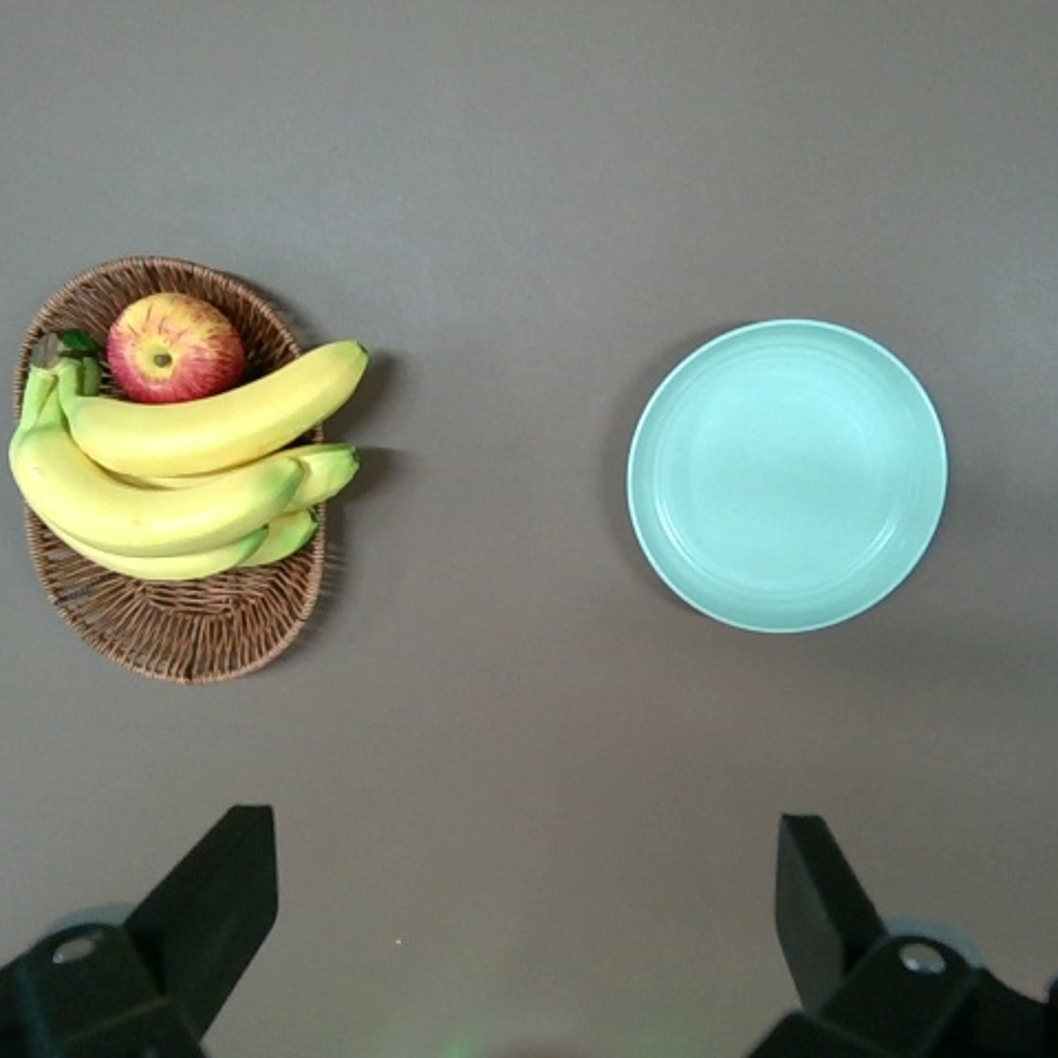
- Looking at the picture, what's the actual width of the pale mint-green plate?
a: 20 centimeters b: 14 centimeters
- a
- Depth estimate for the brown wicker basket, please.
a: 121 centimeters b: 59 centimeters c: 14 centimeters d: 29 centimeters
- b
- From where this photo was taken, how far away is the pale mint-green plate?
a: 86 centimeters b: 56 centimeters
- b
